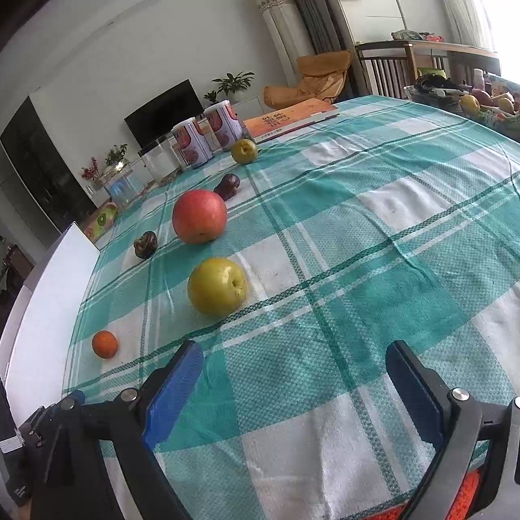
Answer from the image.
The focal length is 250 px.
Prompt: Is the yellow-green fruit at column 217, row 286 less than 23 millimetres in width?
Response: No

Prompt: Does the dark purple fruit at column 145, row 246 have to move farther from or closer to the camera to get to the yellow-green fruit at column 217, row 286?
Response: closer

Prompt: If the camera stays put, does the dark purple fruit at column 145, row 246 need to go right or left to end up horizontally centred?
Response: right

